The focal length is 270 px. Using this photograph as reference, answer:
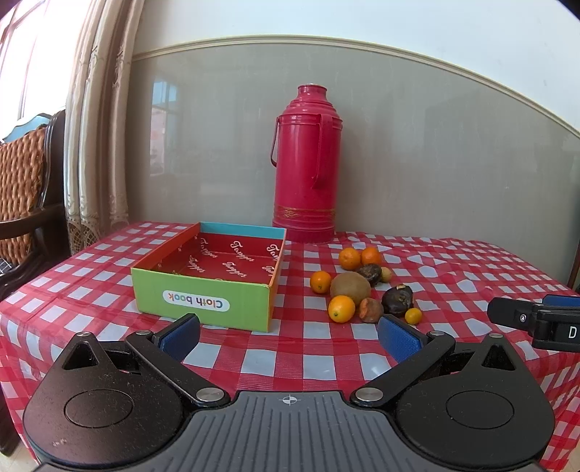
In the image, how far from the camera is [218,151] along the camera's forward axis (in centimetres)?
63.6

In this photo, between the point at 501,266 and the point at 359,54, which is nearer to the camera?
the point at 501,266

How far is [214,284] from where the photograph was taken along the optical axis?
9.61 inches

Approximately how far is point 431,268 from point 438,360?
0.414m

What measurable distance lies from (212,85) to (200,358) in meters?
0.644

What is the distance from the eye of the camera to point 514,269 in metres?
0.458

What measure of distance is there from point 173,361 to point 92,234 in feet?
2.241

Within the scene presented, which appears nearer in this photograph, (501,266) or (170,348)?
(170,348)

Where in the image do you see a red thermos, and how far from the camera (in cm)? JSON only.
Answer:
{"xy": [306, 163], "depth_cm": 50.0}

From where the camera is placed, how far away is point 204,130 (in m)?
0.621

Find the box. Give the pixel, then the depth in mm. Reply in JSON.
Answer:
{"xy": [203, 303], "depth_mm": 252}

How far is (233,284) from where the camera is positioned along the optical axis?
9.58 inches

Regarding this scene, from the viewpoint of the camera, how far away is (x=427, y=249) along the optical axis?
0.558 metres

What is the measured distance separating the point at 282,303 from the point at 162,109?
62.3 centimetres

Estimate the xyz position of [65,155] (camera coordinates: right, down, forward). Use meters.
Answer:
(-0.598, -0.251, 0.503)

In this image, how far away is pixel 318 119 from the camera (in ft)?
1.537

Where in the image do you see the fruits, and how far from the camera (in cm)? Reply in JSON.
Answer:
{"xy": [363, 285], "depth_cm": 30.7}

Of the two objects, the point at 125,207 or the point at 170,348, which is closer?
the point at 170,348

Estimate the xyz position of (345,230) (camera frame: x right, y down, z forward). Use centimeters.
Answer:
(14.0, -5.0, 68.1)

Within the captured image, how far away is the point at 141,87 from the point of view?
580 millimetres
